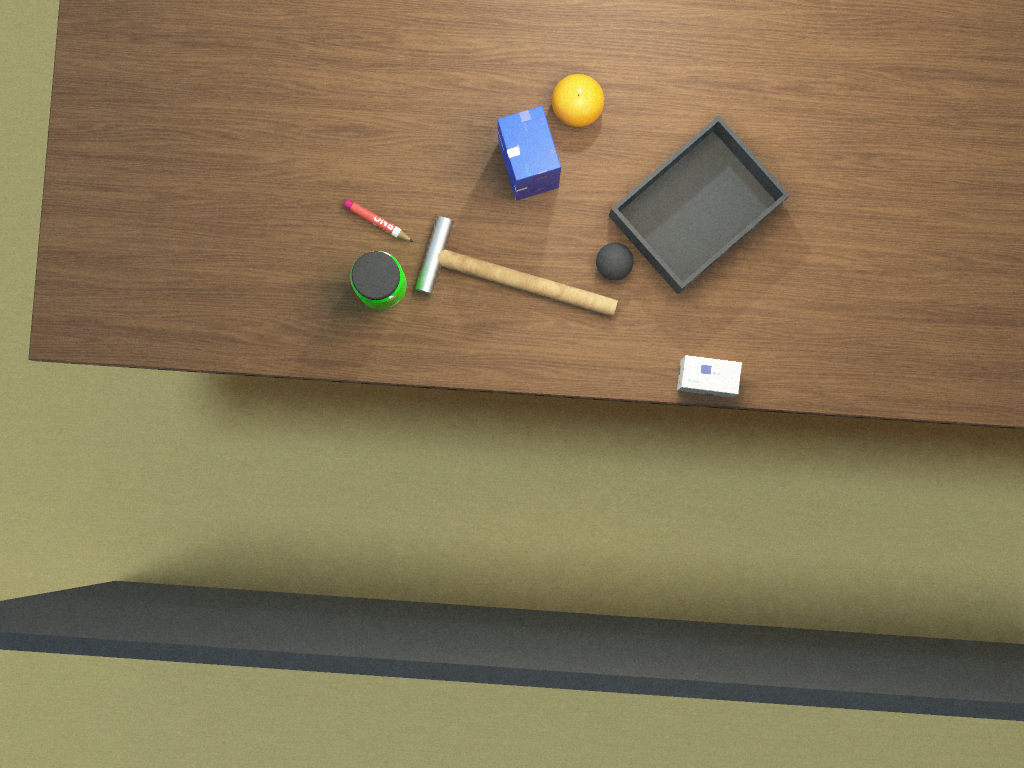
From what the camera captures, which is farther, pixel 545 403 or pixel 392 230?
pixel 545 403

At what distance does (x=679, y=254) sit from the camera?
105.89 inches

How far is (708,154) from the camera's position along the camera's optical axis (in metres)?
2.699

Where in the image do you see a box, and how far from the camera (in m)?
(709, 376), 2.603 m

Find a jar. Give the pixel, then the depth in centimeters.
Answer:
[378, 280], 257.5 centimeters

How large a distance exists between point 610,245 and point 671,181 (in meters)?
0.141

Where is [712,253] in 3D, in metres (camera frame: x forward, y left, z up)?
(2.690, -0.290, 0.189)

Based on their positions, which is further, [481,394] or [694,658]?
[481,394]

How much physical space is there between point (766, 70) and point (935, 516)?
1.088 metres

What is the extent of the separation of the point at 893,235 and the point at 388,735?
1.363 metres

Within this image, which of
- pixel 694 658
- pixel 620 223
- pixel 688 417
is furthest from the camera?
pixel 688 417

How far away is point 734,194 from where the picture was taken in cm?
269.5

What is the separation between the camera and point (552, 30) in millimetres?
2716

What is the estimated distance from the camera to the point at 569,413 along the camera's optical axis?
11.309 feet

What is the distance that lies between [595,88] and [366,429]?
1.021 m

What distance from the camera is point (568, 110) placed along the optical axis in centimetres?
264.4

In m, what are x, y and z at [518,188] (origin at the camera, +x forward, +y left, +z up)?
(2.600, -0.009, 0.274)

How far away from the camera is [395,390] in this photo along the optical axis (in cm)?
345.1

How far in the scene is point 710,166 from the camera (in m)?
2.698
